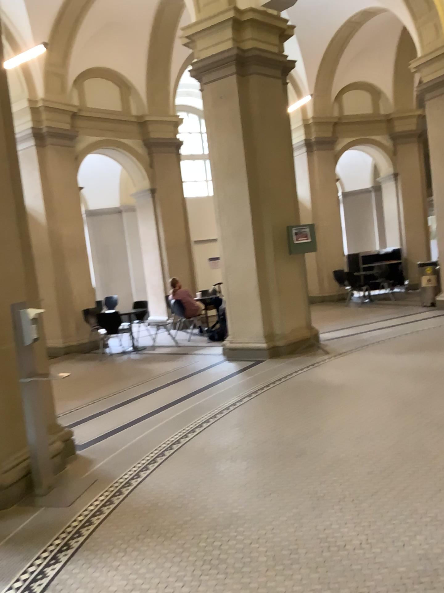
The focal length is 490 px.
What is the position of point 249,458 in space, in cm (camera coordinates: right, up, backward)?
(20, -119, -361)

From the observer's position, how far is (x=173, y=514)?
116 inches

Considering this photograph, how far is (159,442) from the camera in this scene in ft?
13.6

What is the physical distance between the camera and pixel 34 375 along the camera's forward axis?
3.68 m

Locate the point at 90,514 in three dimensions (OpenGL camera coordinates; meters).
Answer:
(-0.82, -1.36, -3.07)

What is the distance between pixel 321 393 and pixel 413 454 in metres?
1.62

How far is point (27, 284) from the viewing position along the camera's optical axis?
3920mm

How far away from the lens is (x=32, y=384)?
3.43m

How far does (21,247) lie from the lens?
382 cm

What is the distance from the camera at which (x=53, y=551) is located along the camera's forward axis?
8.85 feet

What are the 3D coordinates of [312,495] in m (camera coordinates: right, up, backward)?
(0.54, -1.20, -2.97)

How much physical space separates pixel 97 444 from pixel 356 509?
236cm

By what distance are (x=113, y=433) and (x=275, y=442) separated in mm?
1542

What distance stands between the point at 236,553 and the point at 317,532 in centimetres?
44

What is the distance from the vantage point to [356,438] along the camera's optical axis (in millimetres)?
3768

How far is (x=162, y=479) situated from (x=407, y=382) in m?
2.79

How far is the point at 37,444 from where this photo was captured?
11.3 ft
